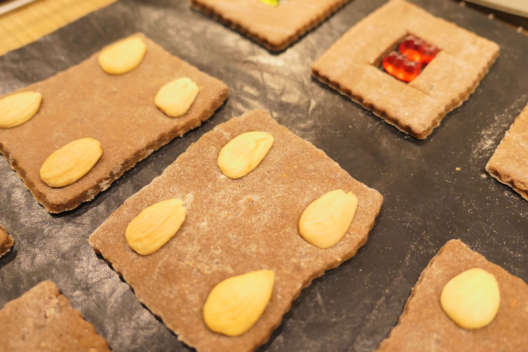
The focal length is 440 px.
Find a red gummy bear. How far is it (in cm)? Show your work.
Pixel: (417, 50)
Edge pixels: (400, 44), (434, 56)
Size in the image = √((434 - 400)² + (56 - 44)²) = 36 px
True size ≈ 1.5 cm
Depth = focal length × true size / size in the image = 440 × 1.5 / 36 = 18.3 cm
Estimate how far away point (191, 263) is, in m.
0.132
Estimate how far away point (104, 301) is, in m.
0.135
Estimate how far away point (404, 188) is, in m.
0.152
